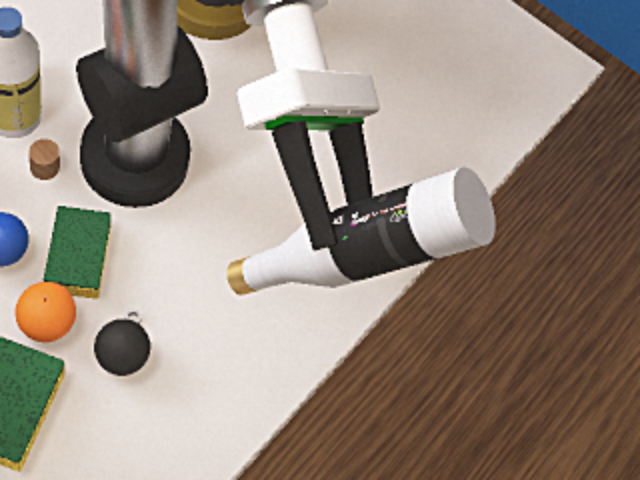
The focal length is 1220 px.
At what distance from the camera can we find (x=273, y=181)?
1377 millimetres

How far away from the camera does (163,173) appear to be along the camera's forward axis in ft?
4.319

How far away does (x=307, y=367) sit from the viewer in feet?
4.211

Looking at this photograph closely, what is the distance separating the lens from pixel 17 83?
1.248 metres

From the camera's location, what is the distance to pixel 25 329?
1.207m

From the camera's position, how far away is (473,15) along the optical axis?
153.8 centimetres
